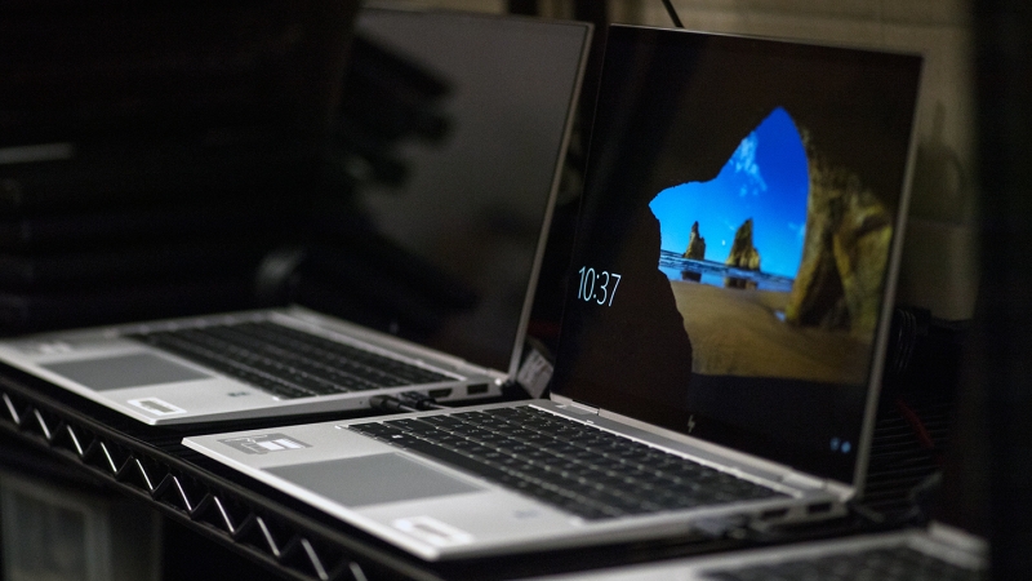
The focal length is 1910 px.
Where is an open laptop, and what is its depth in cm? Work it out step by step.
Pixel: (643, 315)
Edges: (416, 553), (916, 88)
Span in the image = sqrt((916 - 416)^2 + (553 - 88)^2) = 683 px
Actual span ≈ 31.6 cm
Distance = focal length * actual span / span in the image = 1910 * 31.6 / 683 = 88.4 cm
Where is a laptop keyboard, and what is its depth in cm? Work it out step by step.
Pixel: (565, 461)
Edges: (348, 426), (774, 496)
Span in the image = sqrt((774 - 348)^2 + (496 - 426)^2) = 432 px
Actual span ≈ 19.6 cm
Distance = focal length * actual span / span in the image = 1910 * 19.6 / 432 = 86.7 cm
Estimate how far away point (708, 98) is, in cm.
92.6
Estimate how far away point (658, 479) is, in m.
0.84
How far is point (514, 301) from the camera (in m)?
1.07
